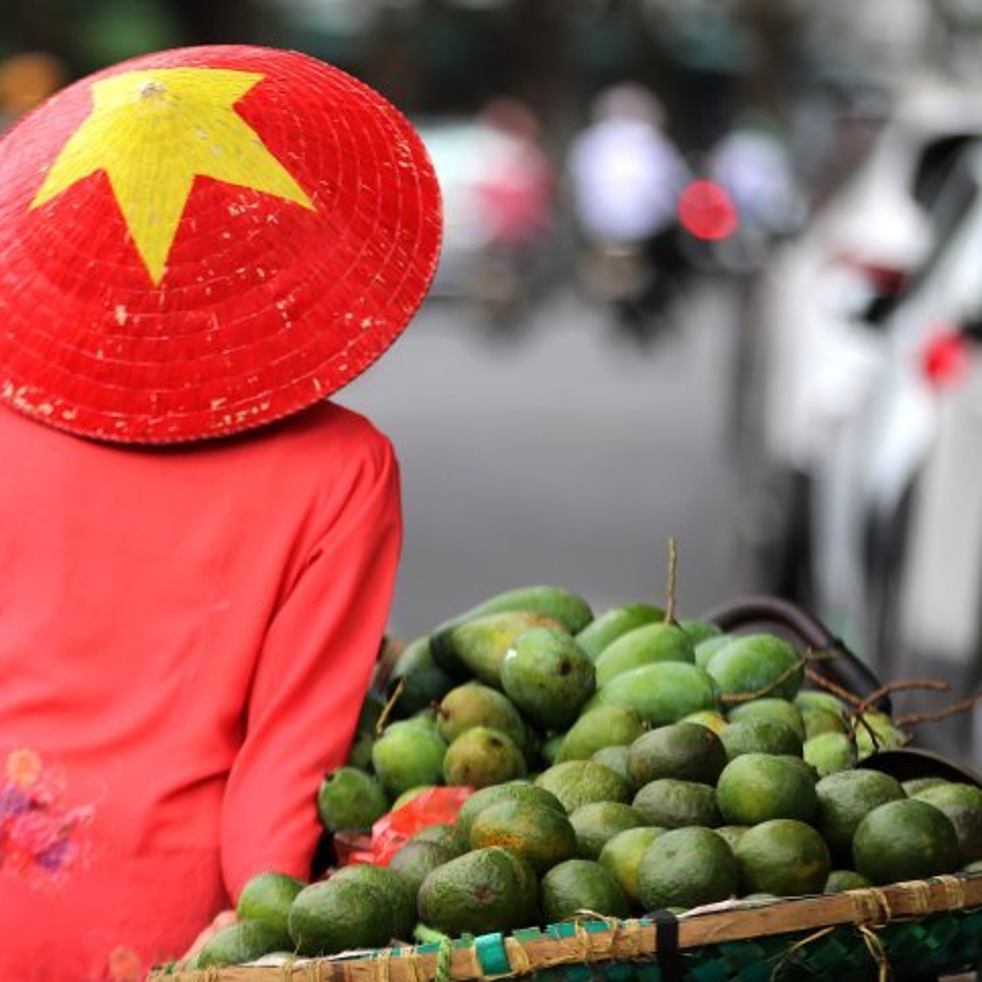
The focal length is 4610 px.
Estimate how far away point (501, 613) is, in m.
5.860
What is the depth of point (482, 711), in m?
5.224
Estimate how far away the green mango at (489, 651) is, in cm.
550.2
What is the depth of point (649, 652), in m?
5.441
